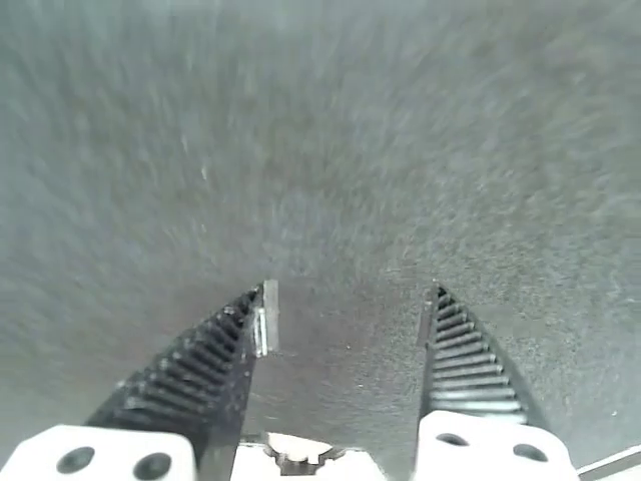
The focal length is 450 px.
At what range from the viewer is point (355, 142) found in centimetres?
13.0

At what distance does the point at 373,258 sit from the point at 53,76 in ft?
0.358

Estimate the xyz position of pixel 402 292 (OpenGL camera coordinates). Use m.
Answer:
(0.034, -0.022, -0.169)

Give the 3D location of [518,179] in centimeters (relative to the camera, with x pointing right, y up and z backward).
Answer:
(6.2, 1.6, -13.7)

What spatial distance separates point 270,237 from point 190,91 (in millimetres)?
54

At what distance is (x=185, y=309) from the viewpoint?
0.176 m

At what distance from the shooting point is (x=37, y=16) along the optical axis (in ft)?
0.362

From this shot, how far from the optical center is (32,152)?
13.4 centimetres

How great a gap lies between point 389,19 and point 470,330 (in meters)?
0.077

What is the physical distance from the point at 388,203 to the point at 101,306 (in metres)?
0.115

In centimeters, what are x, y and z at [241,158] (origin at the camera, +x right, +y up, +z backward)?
(-2.1, 2.2, -13.4)

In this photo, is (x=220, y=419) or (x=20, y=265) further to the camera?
(x=20, y=265)

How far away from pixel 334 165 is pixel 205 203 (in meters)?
0.043

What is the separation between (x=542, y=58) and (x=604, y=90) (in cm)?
2.0

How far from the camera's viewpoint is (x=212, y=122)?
0.417 feet

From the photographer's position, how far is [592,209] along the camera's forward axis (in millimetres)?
143

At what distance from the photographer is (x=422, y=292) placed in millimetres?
168

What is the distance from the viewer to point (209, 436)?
0.081 metres

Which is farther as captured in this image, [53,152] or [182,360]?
[53,152]

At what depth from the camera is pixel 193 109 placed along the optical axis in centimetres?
12.5

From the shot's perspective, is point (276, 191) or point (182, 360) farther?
point (276, 191)
